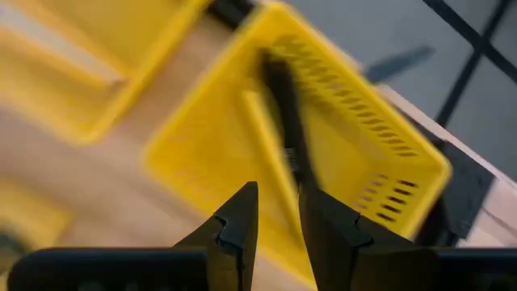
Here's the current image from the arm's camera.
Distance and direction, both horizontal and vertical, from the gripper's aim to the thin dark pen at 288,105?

right 0.4 inches, then up 0.8 inches

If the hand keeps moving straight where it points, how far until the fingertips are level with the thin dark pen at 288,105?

3.2 inches

